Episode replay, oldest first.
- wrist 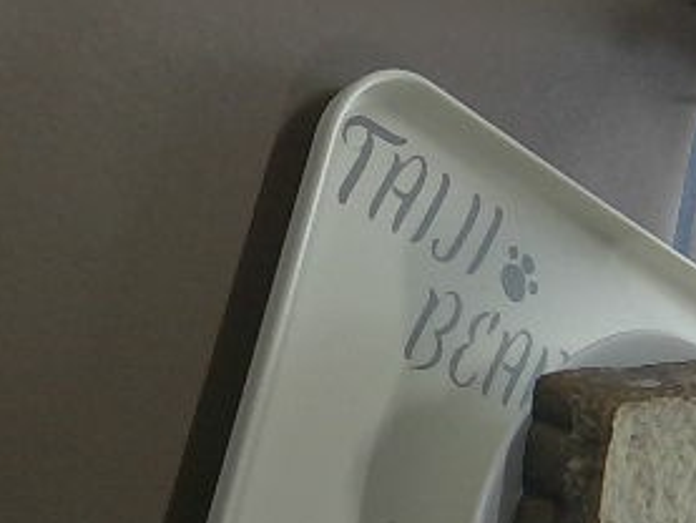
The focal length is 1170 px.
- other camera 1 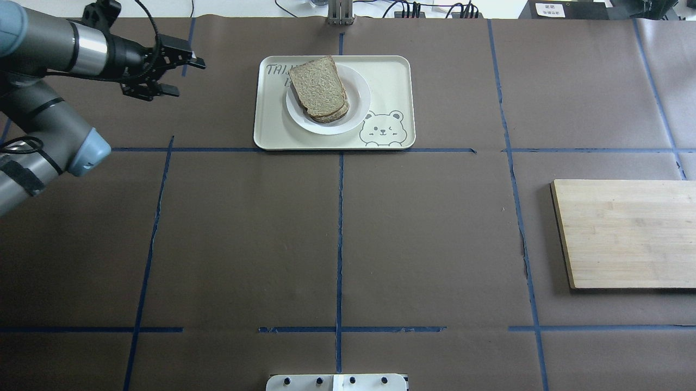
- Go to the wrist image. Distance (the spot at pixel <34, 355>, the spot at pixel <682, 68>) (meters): 0.316
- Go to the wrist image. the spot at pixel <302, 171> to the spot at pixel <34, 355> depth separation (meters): 0.063
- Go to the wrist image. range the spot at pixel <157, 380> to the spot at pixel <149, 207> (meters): 0.047
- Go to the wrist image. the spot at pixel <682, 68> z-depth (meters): 0.494
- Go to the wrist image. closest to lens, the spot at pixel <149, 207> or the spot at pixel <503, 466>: spot at pixel <149, 207>
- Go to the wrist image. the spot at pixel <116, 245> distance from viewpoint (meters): 0.307
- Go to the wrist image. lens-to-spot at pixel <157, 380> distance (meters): 0.316
